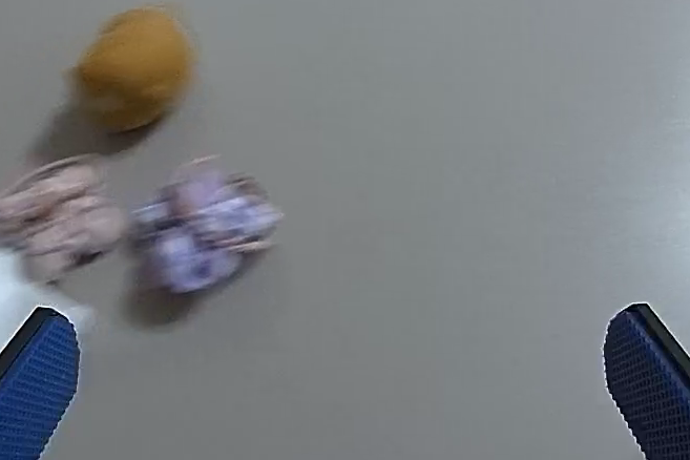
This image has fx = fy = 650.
Width across the yellow plush toy at (136,68), please. Answer in a sentence. To fit around the yellow plush toy at (136,68), the fingers should spread 0.041m.
At what distance from the camera does the yellow plush toy at (136,68) appear? Answer in a sentence. In this image, the depth of the yellow plush toy at (136,68) is roughly 0.194m.
